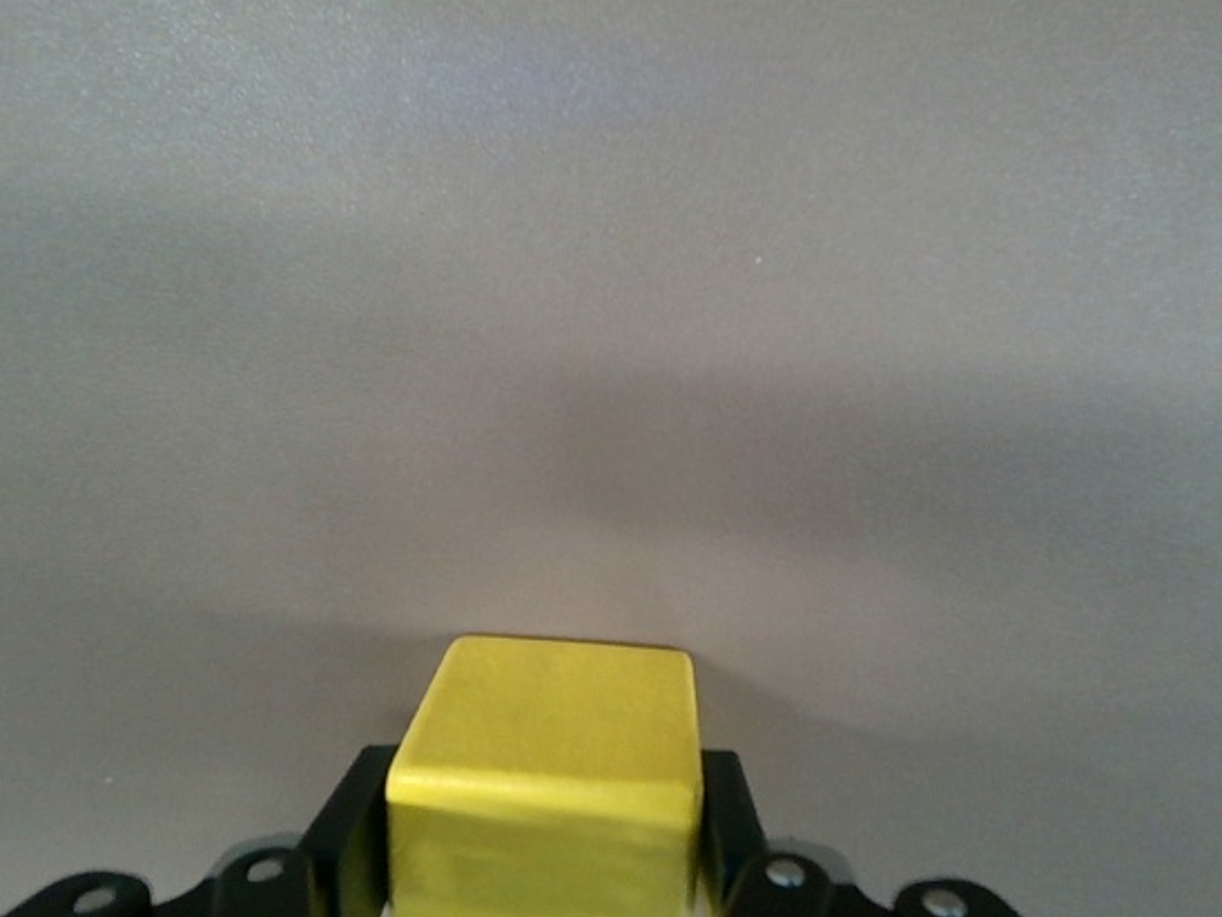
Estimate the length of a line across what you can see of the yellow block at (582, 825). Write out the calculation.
True span ≈ 4.7 cm
Edges: (391, 825), (696, 825)
Apparent span = 696 - 391 = 305 px
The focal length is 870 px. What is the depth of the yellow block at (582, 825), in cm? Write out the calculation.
Depth = focal length · true span / apparent span = 870 · 4.7 / 305 = 13.4 cm
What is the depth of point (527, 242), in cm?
15.8
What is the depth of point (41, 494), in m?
0.17
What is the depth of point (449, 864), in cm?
13.2
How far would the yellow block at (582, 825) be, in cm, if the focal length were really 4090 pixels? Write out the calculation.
Depth = focal length · true span / apparent span = 4090 · 4.7 / 305 = 63.0 cm
